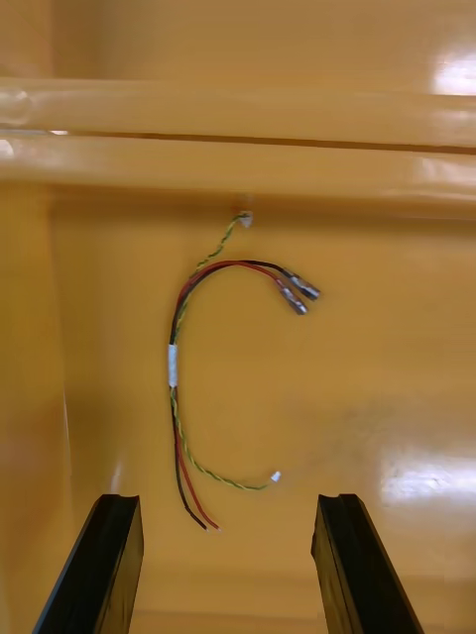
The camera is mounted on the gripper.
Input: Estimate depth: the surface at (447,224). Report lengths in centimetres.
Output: approx. 19.2cm
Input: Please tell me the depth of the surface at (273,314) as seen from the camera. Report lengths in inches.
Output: approx. 8.0in
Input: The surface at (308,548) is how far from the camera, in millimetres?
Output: approx. 244mm
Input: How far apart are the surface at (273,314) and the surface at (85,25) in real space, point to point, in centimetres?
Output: approx. 15.7cm
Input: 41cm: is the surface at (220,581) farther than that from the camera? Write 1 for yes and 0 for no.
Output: 0
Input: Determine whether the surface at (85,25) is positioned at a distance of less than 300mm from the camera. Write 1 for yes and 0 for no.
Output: 1
